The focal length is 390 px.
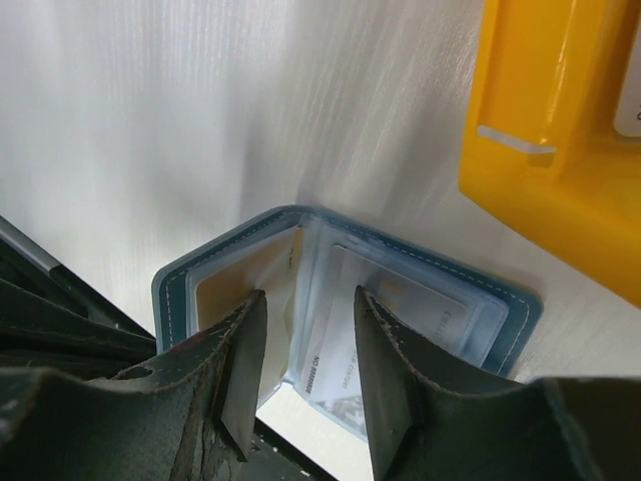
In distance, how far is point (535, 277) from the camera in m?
0.123

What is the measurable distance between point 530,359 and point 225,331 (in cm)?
10.4

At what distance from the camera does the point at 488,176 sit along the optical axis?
0.083m

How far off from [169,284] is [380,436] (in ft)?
0.231

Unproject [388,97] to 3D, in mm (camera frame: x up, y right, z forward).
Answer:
(47, 22, 125)

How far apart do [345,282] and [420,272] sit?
31 millimetres

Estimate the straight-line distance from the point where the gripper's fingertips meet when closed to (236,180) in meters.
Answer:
0.063

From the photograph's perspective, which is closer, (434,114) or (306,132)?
(434,114)

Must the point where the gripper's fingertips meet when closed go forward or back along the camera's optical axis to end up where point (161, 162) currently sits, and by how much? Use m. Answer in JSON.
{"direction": "forward", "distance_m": 0.045}

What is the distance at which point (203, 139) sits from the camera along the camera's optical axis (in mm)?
174

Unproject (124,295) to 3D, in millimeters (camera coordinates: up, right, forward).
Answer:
(-35, -135, 269)

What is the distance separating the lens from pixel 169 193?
20.0 cm

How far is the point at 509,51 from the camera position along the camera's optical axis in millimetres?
72

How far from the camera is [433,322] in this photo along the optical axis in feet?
0.470

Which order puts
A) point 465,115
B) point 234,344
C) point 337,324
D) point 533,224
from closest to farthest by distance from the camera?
point 533,224 → point 234,344 → point 465,115 → point 337,324

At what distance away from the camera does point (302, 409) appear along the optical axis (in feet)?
0.703

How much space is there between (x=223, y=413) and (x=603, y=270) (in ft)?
0.236

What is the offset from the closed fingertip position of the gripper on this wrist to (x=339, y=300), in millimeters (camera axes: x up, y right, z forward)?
(-3, 11, 12)

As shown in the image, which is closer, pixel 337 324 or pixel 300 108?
pixel 300 108

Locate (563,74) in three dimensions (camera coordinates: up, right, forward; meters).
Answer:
(0.029, 0.042, 0.067)

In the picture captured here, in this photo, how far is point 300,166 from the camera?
6.00 inches

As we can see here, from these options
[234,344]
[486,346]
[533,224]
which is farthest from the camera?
[486,346]

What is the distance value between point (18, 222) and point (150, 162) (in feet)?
0.654

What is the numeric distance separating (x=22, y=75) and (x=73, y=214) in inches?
3.41

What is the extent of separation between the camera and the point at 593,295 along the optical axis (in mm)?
116

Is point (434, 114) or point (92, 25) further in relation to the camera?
point (92, 25)

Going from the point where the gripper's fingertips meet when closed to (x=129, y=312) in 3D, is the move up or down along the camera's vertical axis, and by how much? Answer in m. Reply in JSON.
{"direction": "down", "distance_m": 0.028}
